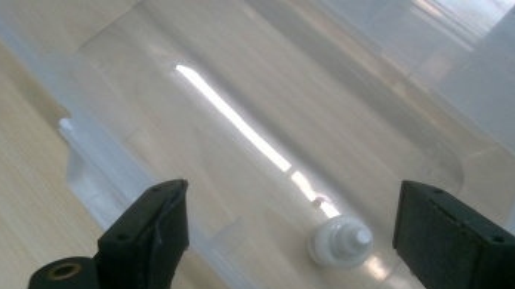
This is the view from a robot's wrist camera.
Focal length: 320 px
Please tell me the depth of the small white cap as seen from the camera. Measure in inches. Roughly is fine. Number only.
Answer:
9
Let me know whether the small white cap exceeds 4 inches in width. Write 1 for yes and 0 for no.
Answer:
0
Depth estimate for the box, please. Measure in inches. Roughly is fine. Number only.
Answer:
10
